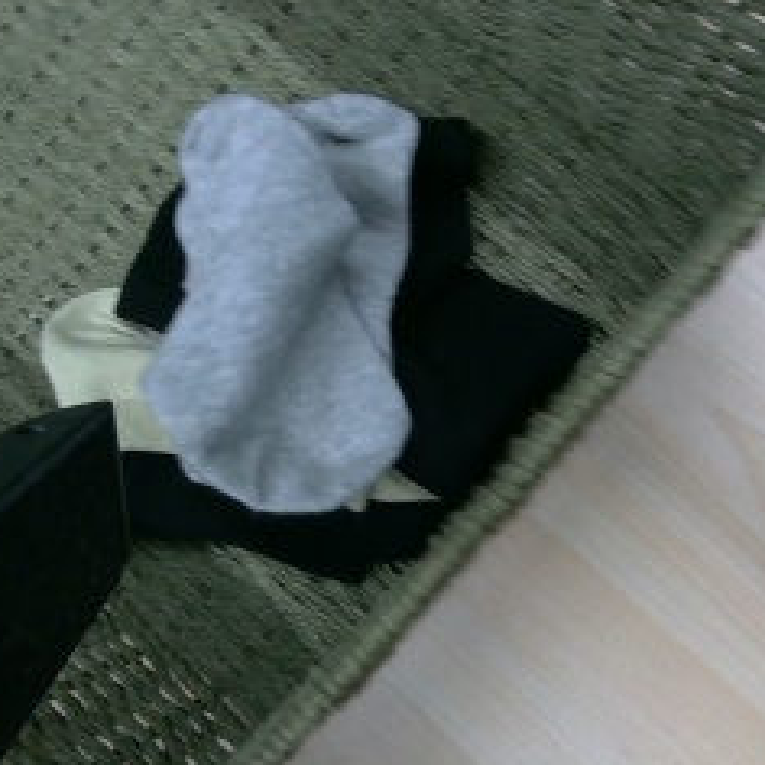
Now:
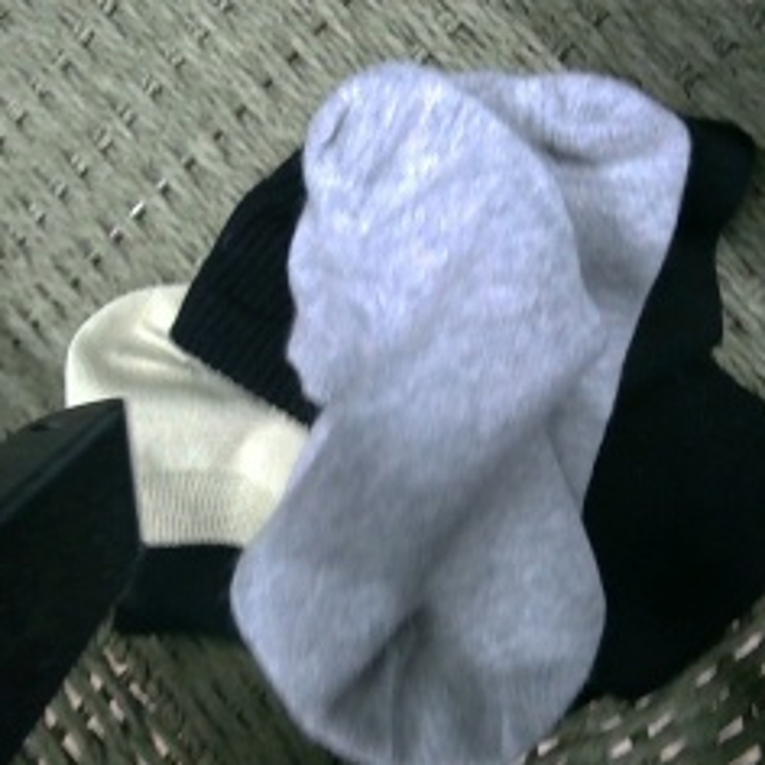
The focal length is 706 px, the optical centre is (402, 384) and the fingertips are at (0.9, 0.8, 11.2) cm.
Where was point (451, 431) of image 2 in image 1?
[260, 269]
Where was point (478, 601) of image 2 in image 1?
[321, 425]
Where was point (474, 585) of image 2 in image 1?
[318, 415]
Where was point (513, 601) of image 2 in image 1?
[346, 422]
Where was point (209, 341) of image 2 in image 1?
[140, 308]
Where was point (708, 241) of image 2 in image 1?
[456, 189]
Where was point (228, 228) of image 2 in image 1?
[149, 235]
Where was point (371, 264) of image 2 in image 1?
[216, 202]
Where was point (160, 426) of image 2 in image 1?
[109, 368]
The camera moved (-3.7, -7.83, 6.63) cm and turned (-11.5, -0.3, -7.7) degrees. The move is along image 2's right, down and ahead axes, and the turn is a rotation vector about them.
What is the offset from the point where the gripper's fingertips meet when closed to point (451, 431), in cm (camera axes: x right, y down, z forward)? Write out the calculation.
In image 1: (260, 269)
Lens distortion: small
Without the rotation = (260, 269) rotated by (11.5, 0.3, 7.7) degrees = (283, 98)
Disparity in y = 98 - 431 = -333 px
Pixels from centre = 98 - 384 = -286 px
Depth = (focal length · move down - pixels from centre · move ahead) / disparity = (706 · (-7.83) - (-286) · 6.63) / (-333) = (-5527.98 - (-1896.18)) / (-333) = -3631.8 / (-333) = 10.9 cm
Right of the camera = (x - centre x) · depth / focal length = (451 - 402) · 10.9 / 706 = 0.8 cm
Down from the camera = (y - centre y) · depth / focal length = (431 - 384) · 10.9 / 706 = 0.7 cm
From the fingertips = (right, down, depth) - fingertips = (0.8, 0.7, 10.9) - (0.9, 0.8, 11.2) = (-0.1, -0.1, -0.3) cm
Is that point where the fingertips would close? yes
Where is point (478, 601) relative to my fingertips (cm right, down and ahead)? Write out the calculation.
In image 1: (321, 425)
Lens distortion: small
Without the rotation = (321, 425) rotated by (11.5, 0.3, 7.7) degrees = (329, 272)
Disparity in y = 272 - 601 = -329 px
Pixels from centre = 272 - 384 = -112 px
Depth = (focal length · move down - pixels from centre · move ahead) / disparity = (706 · (-7.83) - (-112) · 6.63) / (-329) = (-5527.98 - (-742.56)) / (-329) = -4785.42 / (-329) = 14.5 cm
Right of the camera = (x - centre x) · depth / focal length = (478 - 402) · 14.5 / 706 = 1.6 cm
Down from the camera = (y - centre y) · depth / focal length = (601 - 384) · 14.5 / 706 = 4.5 cm
From the fingertips = (right, down, depth) - fingertips = (1.6, 4.5, 14.5) - (0.9, 0.8, 11.2) = (0.7, 3.7, 3.3) cm
Is that point where the fingertips would close? no
